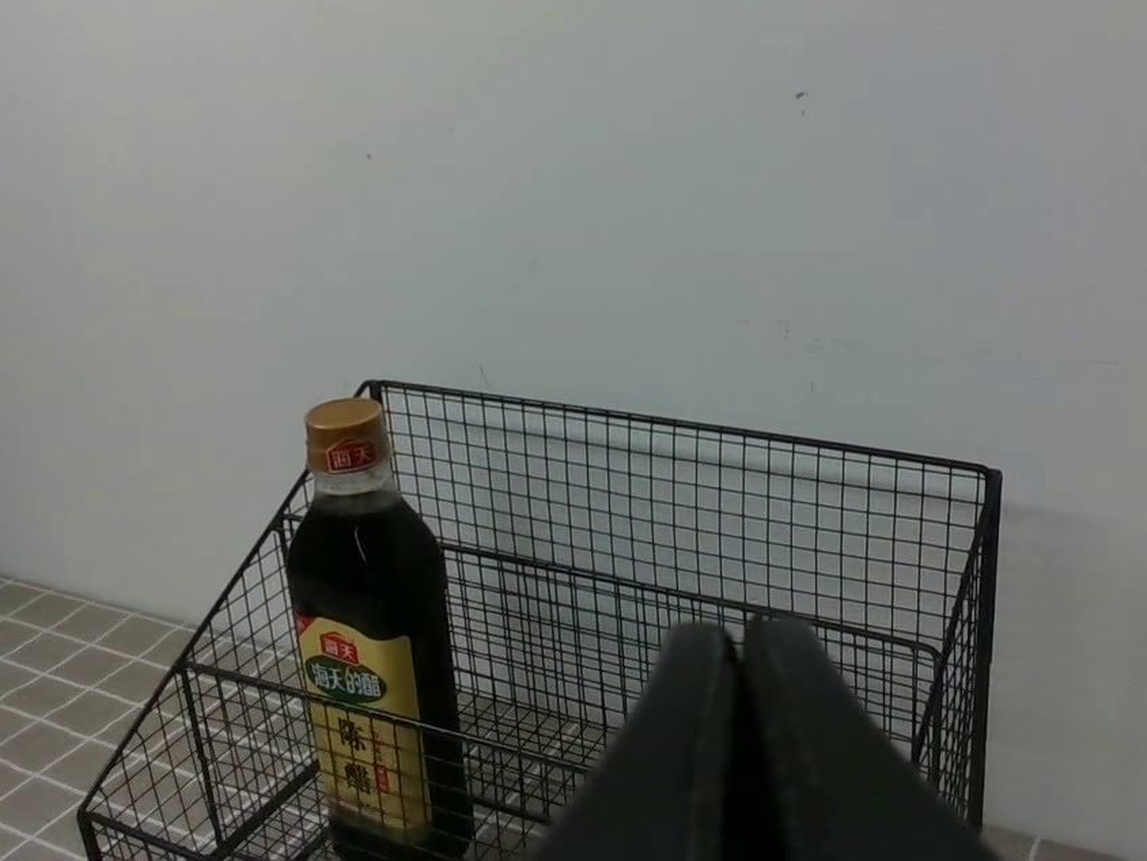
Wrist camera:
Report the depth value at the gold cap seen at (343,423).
The camera is 55.2 cm from the gold cap seen at (343,423).

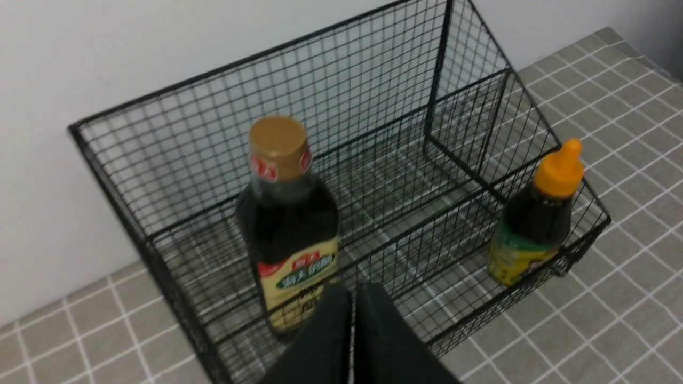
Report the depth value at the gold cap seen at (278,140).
The camera is 27.1 cm from the gold cap seen at (278,140).

